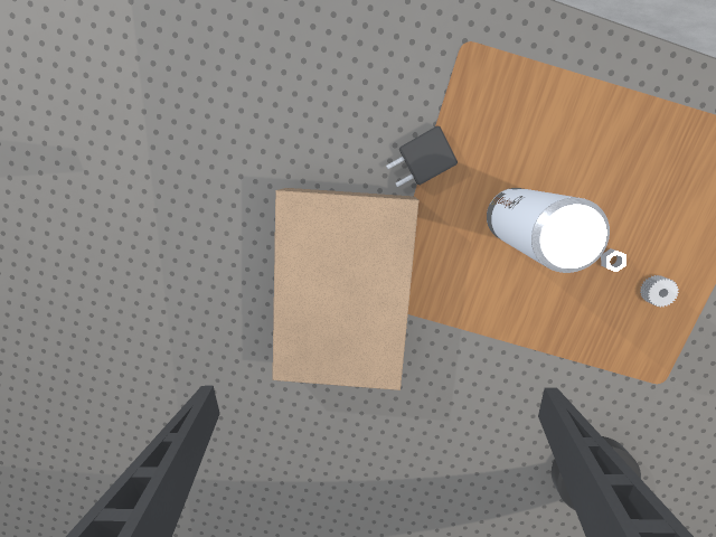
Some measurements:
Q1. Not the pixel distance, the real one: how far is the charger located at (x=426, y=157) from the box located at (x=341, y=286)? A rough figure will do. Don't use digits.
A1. Fifteen centimetres

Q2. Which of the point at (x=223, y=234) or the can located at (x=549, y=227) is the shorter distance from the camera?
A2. The can located at (x=549, y=227)

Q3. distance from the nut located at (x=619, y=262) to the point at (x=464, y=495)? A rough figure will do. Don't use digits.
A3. Thirty-two centimetres

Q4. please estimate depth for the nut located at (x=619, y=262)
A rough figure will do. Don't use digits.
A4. Forty-two centimetres

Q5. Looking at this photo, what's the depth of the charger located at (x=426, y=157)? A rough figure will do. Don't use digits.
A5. Forty centimetres

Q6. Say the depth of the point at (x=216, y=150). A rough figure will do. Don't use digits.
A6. Forty-two centimetres

